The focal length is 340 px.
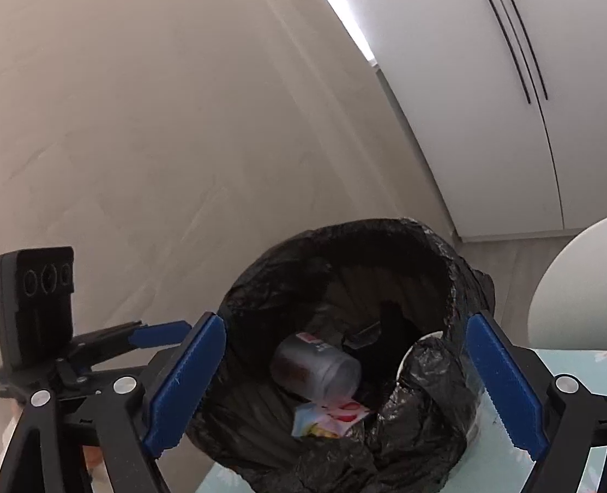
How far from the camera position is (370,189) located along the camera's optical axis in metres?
0.982

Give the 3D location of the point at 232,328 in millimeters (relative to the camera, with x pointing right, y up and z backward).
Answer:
(-71, -81, -324)

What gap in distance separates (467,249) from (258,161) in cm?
110.1

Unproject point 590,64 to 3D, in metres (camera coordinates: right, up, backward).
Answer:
(0.820, 0.524, -0.593)

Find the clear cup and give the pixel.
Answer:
(314, 366)

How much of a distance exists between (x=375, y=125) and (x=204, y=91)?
1.952ft

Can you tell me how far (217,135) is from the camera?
0.648 m

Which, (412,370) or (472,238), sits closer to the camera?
(412,370)

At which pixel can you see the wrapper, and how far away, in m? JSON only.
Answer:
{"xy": [329, 420], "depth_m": 0.295}

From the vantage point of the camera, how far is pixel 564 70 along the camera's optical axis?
66.5cm

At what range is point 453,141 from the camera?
109.8cm

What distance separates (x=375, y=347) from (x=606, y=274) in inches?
10.50

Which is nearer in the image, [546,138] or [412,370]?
[412,370]

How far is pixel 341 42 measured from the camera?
35.98 inches

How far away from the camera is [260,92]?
28.28 inches

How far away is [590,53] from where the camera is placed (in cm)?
57.0

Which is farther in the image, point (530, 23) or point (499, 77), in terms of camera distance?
point (499, 77)

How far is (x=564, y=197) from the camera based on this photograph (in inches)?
37.78

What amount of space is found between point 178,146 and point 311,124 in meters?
0.371
